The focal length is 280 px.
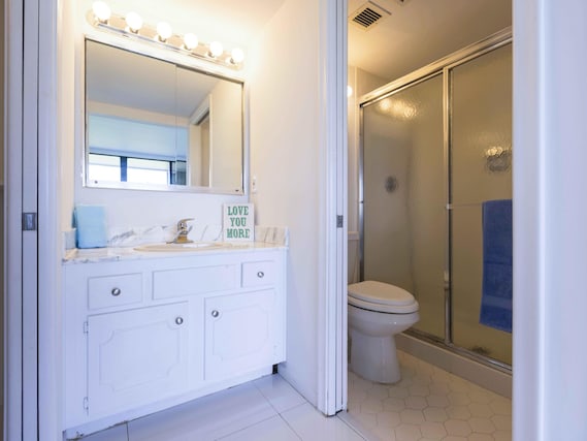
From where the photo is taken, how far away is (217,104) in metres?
1.90

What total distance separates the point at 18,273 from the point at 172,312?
57 cm

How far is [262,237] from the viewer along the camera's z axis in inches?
71.1

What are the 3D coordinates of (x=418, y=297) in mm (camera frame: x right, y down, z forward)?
(982, 607, 2193)

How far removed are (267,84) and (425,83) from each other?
1175 mm

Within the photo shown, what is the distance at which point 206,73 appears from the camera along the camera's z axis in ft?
6.14

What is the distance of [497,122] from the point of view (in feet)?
5.71

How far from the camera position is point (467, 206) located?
6.14ft

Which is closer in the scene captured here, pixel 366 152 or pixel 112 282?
pixel 112 282

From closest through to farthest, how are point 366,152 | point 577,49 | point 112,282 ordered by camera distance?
point 577,49 → point 112,282 → point 366,152

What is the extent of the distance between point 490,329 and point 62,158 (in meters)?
2.44

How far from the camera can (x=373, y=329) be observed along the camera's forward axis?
158 centimetres

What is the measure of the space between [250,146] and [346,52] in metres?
0.90

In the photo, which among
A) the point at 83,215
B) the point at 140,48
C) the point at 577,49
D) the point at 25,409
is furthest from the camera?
the point at 140,48

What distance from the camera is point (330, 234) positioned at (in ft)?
4.26

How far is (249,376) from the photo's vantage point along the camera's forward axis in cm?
157

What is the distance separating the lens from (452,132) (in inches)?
76.2

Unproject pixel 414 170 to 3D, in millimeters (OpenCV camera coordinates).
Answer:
(955, -393, 2204)

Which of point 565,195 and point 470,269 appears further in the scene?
point 470,269

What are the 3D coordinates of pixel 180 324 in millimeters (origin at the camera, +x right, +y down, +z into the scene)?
(-527, 483, 1310)

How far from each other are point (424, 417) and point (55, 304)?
1591 millimetres

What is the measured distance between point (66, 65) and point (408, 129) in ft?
7.06

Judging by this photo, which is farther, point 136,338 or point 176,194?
point 176,194
